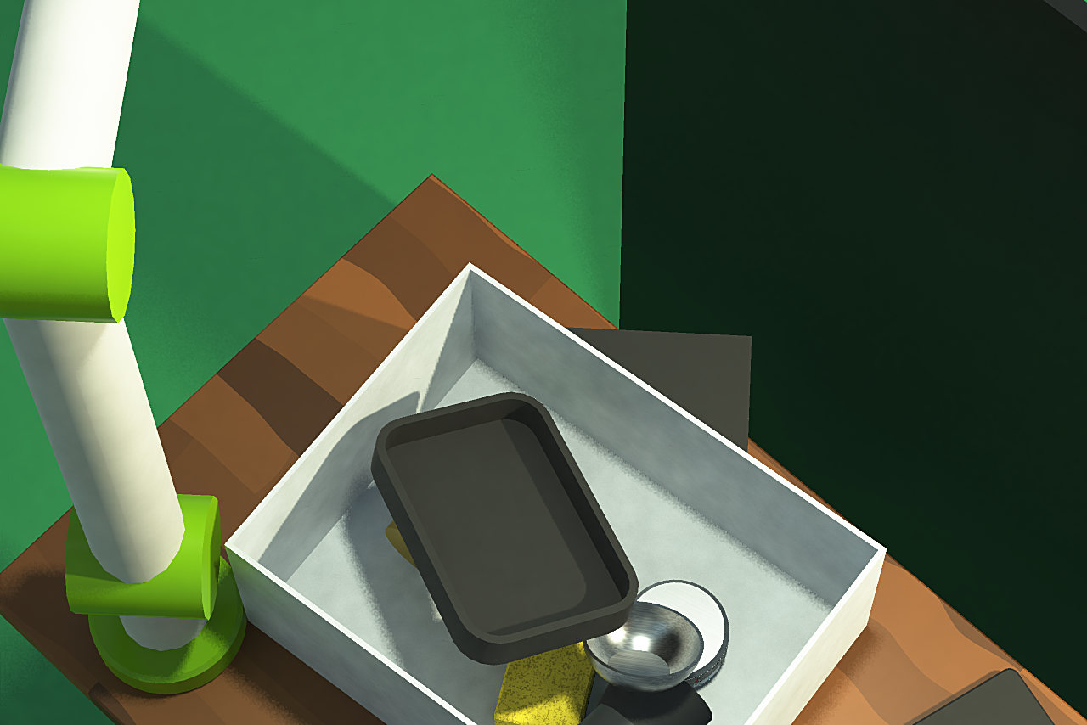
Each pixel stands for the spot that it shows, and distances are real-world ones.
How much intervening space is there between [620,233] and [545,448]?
4.014ft

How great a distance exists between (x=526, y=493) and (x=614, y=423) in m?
0.115

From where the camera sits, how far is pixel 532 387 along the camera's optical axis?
240.1 cm

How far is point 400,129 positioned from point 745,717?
1421mm

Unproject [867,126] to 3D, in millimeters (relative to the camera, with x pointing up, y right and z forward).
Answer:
(201, 275, 2455)

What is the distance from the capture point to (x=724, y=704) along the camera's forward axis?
2.302 metres

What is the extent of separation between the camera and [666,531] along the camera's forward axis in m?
2.364

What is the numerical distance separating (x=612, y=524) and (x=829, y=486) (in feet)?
2.628

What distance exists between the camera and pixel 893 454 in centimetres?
293.0

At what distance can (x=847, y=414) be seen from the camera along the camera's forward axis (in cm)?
294.3

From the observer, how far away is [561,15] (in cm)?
362.0

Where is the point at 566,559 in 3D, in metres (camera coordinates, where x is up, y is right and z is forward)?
(-0.152, 0.017, 2.233)

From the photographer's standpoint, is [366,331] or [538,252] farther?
[538,252]

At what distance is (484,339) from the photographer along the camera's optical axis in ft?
7.825

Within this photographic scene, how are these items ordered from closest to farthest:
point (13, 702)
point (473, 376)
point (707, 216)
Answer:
point (473, 376), point (707, 216), point (13, 702)

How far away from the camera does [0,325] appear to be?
135.83 inches

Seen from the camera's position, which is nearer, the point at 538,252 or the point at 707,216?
the point at 707,216
